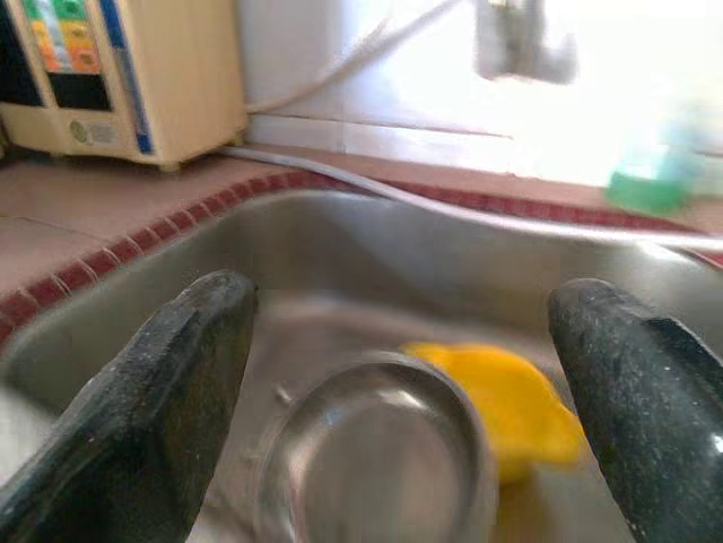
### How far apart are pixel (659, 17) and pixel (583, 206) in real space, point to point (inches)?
6.4 inches

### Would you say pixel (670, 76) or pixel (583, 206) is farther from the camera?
pixel (583, 206)

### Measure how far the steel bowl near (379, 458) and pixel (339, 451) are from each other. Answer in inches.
1.2 inches

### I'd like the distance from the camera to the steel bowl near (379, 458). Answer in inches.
12.2 inches

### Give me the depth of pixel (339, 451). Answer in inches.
12.7 inches

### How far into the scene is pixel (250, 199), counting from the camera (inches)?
16.9 inches

